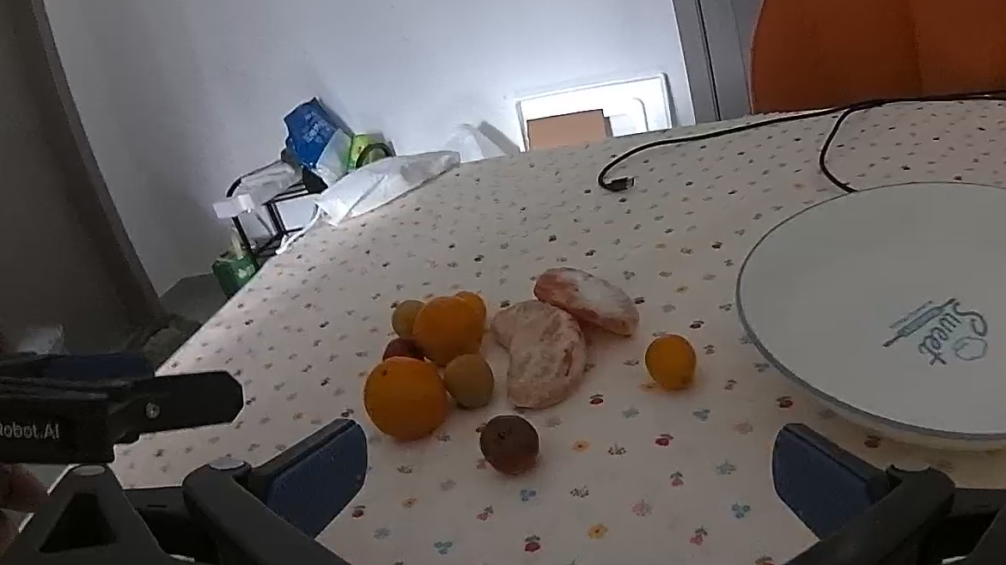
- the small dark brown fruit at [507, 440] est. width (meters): 0.025
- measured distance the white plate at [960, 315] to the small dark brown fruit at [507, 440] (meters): 0.222
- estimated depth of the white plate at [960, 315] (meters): 0.269
